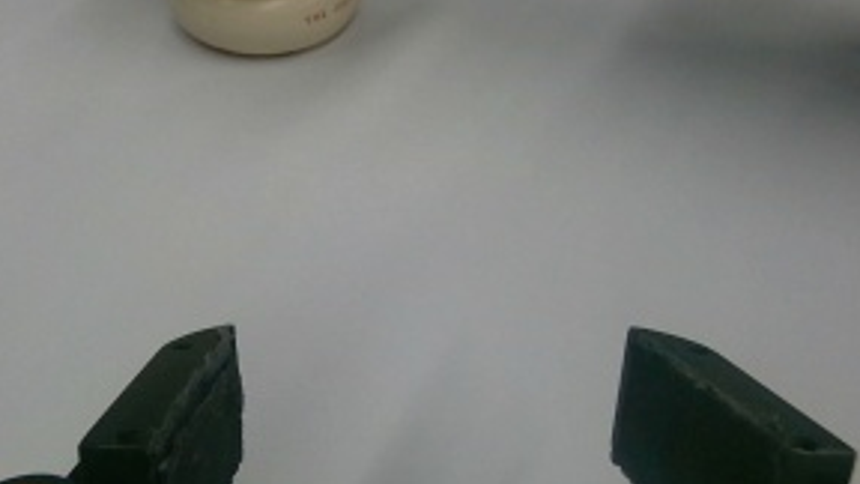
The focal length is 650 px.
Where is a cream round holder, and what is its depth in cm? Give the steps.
Pixel: (252, 22)
Edge pixels: (177, 14), (350, 14)
Apparent size = 350 - 177 = 173 px
Actual size: about 8.6 cm
Distance = focal length * actual size / apparent size = 650 * 8.6 / 173 = 32.3 cm
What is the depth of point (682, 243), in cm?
26.2
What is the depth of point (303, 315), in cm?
23.7
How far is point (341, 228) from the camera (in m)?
0.262
